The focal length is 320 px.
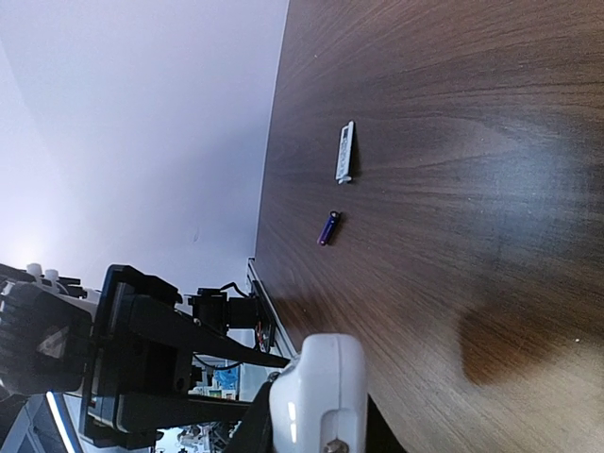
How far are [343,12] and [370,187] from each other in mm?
240

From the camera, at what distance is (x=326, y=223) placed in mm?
323

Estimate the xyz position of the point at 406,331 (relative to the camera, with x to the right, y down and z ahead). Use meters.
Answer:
(0.067, 0.072, 0.201)

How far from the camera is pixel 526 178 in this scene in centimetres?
12.2

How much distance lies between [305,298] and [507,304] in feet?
0.943

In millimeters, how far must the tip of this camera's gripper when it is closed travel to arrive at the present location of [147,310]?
91

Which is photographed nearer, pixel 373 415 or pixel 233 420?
pixel 373 415

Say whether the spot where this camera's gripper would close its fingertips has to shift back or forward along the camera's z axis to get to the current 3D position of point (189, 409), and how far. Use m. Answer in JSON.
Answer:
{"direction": "forward", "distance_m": 0.031}

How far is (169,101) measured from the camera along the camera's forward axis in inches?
26.02

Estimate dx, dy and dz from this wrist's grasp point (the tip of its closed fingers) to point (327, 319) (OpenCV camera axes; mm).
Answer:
(20, 45, 235)

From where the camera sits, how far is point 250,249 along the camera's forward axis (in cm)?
78.4

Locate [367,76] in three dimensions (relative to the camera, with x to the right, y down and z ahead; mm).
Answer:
(57, -138, 274)

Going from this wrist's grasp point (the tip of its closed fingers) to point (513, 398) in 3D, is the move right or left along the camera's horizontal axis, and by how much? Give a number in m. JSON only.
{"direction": "right", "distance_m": 0.095}

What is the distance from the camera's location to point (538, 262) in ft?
0.374

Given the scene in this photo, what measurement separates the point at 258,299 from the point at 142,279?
1.479ft

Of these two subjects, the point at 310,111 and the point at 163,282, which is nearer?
the point at 163,282

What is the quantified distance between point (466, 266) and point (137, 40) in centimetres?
81.2

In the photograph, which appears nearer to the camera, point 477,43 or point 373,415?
point 373,415

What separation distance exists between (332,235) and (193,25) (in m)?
0.656

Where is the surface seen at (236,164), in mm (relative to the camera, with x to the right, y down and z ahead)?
(-164, -140, 731)

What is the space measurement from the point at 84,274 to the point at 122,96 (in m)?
0.447

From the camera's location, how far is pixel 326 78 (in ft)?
1.230

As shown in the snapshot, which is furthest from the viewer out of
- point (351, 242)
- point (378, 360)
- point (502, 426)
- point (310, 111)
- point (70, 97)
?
point (70, 97)

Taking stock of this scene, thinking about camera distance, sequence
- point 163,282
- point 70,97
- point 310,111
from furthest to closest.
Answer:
point 70,97
point 310,111
point 163,282

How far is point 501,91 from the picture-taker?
133 mm

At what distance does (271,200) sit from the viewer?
609 mm

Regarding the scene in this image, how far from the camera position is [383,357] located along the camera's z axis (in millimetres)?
222
